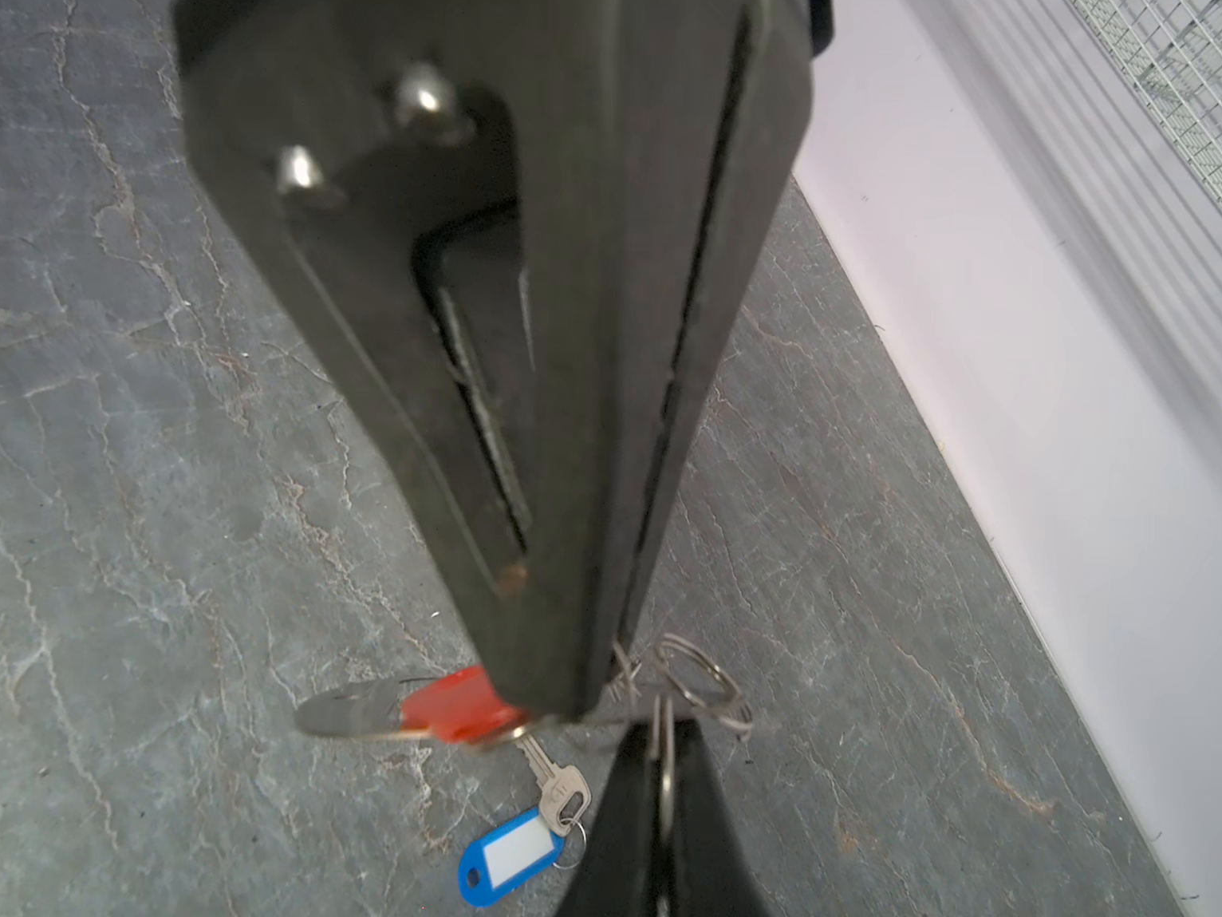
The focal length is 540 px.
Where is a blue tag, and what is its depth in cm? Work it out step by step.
Location: (514, 851)
Endpoints: (489, 833), (523, 882)
Apparent size = √((523 - 489)² + (882 - 833)²) = 60 px
Real size ≈ 2.4 cm
Depth = focal length · real size / apparent size = 540 · 2.4 / 60 = 21.6 cm
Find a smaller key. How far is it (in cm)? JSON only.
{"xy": [566, 791], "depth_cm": 25.3}
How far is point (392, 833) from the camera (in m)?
0.218
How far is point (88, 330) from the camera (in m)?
0.234
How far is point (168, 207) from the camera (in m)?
0.271
